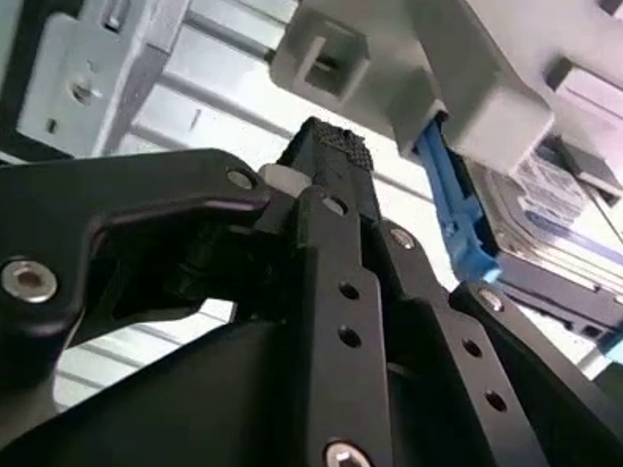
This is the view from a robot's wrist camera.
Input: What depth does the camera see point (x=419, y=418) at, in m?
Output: Around 0.087 m
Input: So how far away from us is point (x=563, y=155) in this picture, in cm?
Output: Around 36.2 cm
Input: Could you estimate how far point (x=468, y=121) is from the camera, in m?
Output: Around 0.219 m
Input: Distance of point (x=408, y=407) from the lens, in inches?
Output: Around 3.5 in
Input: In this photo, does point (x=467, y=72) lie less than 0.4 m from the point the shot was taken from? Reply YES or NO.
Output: YES
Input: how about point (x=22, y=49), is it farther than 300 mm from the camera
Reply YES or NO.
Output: NO
